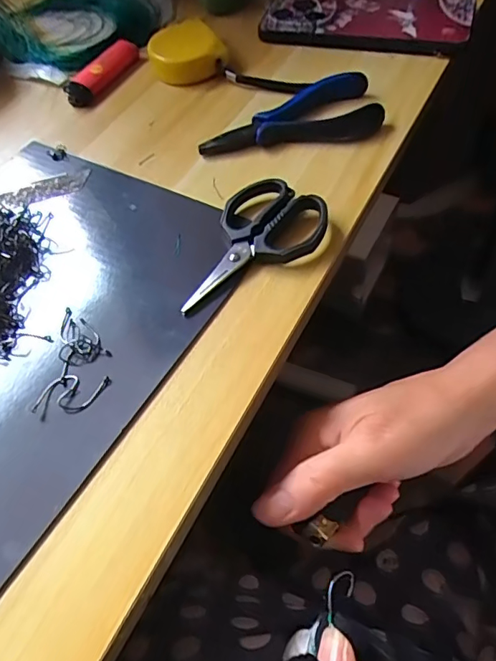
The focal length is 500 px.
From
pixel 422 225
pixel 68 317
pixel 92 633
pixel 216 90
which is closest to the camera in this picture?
pixel 92 633

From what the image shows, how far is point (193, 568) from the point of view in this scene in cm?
45.8

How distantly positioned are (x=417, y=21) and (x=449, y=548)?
0.426 meters

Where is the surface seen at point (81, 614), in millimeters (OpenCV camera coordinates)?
(-62, 106, 186)

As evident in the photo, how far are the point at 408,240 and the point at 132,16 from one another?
109.5 cm

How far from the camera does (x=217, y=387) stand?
0.236 metres

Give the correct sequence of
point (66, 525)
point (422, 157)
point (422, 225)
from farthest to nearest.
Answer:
point (422, 225) > point (422, 157) > point (66, 525)

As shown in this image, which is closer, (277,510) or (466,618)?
(277,510)

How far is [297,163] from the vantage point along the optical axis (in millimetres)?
327

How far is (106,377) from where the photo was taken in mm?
242

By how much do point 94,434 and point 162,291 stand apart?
3.29 inches

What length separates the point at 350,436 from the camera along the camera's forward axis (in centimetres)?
23.5

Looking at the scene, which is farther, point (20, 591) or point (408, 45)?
point (408, 45)

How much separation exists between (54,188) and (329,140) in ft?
0.604

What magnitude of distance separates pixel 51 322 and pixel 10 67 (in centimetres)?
28.0

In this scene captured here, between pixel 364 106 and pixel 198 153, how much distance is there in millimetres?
116

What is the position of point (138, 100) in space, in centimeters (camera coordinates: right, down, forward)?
(-8.4, -17.7, 38.4)

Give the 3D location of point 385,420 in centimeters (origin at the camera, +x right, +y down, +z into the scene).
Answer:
(6.5, 4.2, 23.5)

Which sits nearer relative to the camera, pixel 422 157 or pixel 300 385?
pixel 300 385

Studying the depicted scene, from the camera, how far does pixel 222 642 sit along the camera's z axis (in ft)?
1.171

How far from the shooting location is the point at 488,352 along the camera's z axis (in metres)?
0.266

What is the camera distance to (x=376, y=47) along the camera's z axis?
1.275 feet

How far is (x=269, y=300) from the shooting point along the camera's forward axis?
0.266 m
